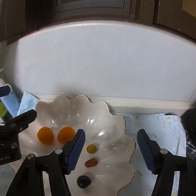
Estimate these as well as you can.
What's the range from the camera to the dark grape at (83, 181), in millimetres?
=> 150 millimetres
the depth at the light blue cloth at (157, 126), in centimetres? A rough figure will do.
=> 25 centimetres
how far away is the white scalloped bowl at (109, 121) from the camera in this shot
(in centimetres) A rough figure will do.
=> 23 centimetres
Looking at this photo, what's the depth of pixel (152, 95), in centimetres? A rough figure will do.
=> 27 centimetres
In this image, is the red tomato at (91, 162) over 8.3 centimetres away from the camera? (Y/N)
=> Y
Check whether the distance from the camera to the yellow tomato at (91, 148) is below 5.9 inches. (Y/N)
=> N
